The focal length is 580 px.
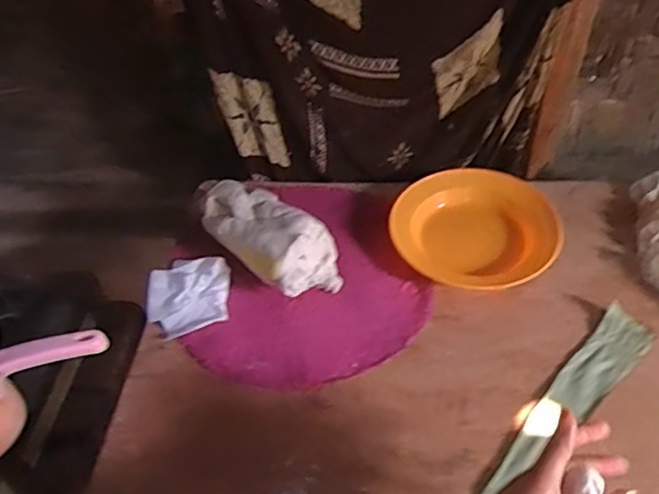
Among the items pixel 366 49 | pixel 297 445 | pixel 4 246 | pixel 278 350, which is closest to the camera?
pixel 297 445

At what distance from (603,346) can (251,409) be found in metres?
0.416

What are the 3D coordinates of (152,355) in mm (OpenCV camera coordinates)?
(-214, 131, 699)

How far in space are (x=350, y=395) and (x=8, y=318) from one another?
54.6 cm

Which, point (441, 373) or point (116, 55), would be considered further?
point (116, 55)

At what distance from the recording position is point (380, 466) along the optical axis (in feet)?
1.957

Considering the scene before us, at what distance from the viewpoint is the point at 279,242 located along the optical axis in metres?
0.704

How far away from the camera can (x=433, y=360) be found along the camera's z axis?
26.85 inches

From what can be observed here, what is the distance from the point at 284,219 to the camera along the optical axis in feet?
2.381

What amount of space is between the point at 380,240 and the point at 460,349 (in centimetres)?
19.5

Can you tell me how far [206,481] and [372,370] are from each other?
8.56 inches

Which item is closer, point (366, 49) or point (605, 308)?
point (605, 308)

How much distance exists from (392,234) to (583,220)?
0.270 metres

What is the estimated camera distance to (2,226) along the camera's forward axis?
112.5cm

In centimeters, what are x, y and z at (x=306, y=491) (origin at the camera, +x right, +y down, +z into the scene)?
(-2.3, 24.4, 57.5)

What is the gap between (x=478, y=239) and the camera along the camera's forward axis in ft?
2.622

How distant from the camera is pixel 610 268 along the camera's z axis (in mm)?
758

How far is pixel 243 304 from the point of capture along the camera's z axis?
74.5cm

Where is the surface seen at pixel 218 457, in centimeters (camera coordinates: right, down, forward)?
(-11.9, 22.5, 61.7)

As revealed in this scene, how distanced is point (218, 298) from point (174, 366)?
10.4cm

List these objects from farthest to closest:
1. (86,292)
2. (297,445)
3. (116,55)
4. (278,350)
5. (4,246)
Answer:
1. (4,246)
2. (116,55)
3. (86,292)
4. (278,350)
5. (297,445)

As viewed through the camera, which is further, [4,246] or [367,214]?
[4,246]

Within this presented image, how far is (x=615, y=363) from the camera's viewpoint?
665 mm
